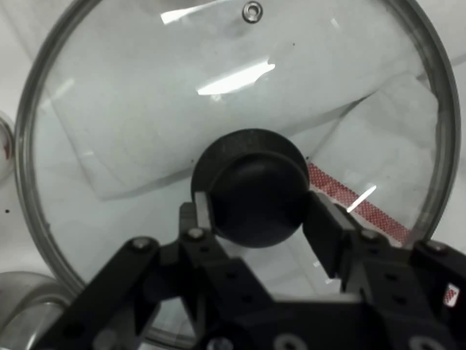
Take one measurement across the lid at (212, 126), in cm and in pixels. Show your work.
Real span: about 24.9 cm
Endpoints: (17, 155), (455, 92)
Span in pixels = sqrt((455 - 17)^2 + (155 - 92)^2) = 443 px
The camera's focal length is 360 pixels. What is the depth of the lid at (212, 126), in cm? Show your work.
Depth = focal length * real span / span in pixels = 360 * 24.9 / 443 = 20.2 cm
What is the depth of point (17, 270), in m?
0.229
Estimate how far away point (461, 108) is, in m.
0.218
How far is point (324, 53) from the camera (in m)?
0.197
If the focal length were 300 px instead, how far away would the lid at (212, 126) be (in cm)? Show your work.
Depth = focal length * real span / span in pixels = 300 * 24.9 / 443 = 16.9 cm
